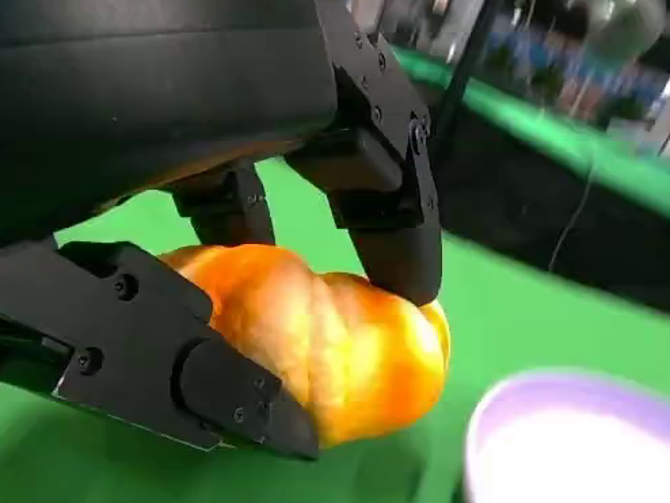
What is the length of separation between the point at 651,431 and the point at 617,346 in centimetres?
13.2

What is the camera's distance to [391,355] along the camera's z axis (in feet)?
0.454

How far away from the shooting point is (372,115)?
4.60 inches

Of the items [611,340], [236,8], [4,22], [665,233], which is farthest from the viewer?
[665,233]

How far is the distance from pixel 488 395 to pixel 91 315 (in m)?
0.160

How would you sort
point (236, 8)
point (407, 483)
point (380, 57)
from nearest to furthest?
point (236, 8)
point (380, 57)
point (407, 483)

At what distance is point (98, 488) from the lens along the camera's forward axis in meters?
0.142

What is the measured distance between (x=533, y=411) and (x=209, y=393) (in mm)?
173

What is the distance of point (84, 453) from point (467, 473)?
112mm

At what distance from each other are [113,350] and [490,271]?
1.226ft

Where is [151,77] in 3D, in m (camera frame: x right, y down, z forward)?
(-0.021, -0.020, 0.063)

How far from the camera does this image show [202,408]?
0.093m

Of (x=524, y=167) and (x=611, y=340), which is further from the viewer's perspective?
(x=524, y=167)

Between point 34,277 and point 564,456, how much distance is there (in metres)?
0.211

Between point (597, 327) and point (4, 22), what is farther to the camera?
point (597, 327)

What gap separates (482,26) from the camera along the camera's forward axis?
0.756m

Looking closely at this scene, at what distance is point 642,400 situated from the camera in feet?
0.797

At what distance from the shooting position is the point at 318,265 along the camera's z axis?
0.329 metres

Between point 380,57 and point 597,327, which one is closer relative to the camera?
point 380,57

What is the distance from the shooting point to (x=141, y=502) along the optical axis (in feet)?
0.466

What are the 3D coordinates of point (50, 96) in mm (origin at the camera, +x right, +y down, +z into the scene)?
(-29, -16, 56)

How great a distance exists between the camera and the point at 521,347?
310 millimetres

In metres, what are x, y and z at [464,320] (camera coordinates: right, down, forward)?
(0.078, 0.042, 0.321)
